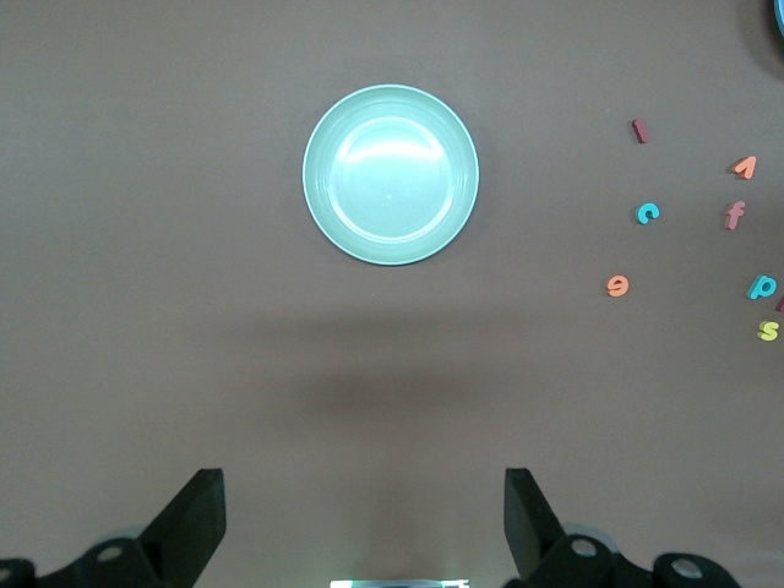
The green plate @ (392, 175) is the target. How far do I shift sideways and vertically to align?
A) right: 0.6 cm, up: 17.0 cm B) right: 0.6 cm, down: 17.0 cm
A
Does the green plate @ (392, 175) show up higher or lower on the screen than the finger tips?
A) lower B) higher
B
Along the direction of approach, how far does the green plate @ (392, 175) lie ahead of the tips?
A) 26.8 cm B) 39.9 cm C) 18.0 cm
B
